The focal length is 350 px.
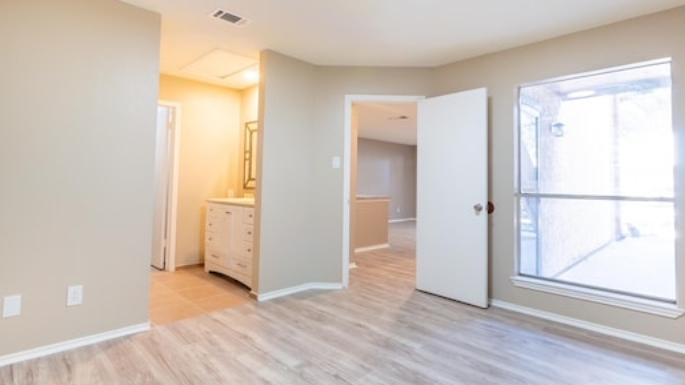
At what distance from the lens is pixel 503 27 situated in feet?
8.87

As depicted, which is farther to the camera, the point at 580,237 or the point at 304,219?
the point at 304,219

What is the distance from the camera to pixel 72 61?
7.17 feet

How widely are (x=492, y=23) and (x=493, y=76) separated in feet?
2.27

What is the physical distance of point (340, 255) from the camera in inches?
145

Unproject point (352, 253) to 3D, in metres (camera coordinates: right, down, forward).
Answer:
(0.13, 0.81, 4.80)

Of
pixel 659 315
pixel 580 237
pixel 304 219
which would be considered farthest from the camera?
pixel 304 219

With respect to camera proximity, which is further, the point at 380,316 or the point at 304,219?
the point at 304,219

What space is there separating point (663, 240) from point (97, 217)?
3924 millimetres

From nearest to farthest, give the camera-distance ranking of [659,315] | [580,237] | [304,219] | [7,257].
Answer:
[7,257] → [659,315] → [580,237] → [304,219]

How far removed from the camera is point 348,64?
361 cm

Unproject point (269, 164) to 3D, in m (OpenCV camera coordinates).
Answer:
(-0.68, -0.27, 3.29)

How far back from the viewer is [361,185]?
9.20 metres

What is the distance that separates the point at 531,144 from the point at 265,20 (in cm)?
251

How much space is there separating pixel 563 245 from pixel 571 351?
0.97 meters

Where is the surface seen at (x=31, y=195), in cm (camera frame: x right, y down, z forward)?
(-186, 1, 208)

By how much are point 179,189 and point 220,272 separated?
3.79 ft

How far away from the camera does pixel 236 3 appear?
238 centimetres

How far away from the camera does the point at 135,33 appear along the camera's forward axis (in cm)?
243

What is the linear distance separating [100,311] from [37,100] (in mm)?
1392

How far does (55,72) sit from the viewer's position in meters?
2.13

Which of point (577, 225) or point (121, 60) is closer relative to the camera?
point (121, 60)

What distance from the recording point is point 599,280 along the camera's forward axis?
2852 mm
